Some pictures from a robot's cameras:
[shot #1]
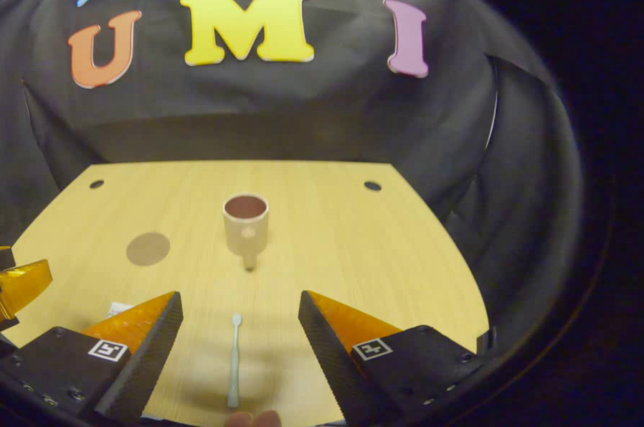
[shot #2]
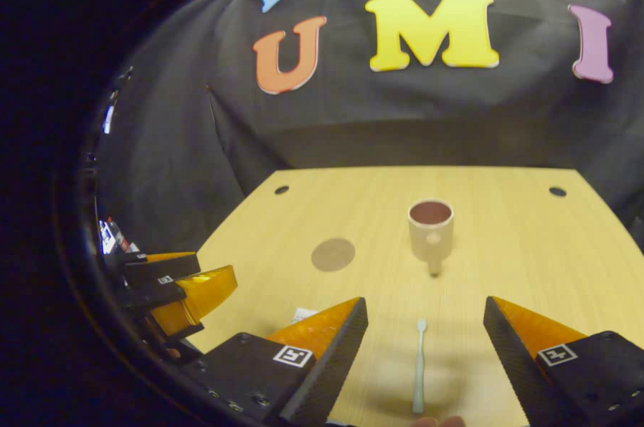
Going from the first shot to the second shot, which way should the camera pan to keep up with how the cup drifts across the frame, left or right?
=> right
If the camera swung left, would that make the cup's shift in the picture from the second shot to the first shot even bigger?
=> no
